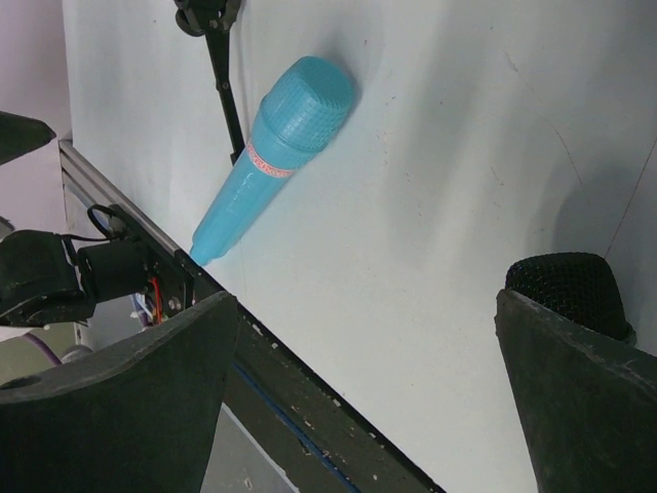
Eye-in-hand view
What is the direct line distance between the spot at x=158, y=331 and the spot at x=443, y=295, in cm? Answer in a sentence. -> The straight-line distance between the spot at x=158, y=331 and the spot at x=443, y=295 is 16.9 centimeters.
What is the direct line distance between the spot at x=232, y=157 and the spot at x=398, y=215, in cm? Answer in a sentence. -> The straight-line distance between the spot at x=232, y=157 and the spot at x=398, y=215 is 14.7 centimeters.
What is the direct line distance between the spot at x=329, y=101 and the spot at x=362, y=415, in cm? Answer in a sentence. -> The straight-line distance between the spot at x=329, y=101 and the spot at x=362, y=415 is 21.4 centimeters.
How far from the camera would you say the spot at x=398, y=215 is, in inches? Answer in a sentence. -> From the lens, the spot at x=398, y=215 is about 10.0 inches away.
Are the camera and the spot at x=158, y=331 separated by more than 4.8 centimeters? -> yes
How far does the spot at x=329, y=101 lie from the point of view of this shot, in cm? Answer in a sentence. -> The z-distance from the camera to the spot at x=329, y=101 is 23.4 centimeters.
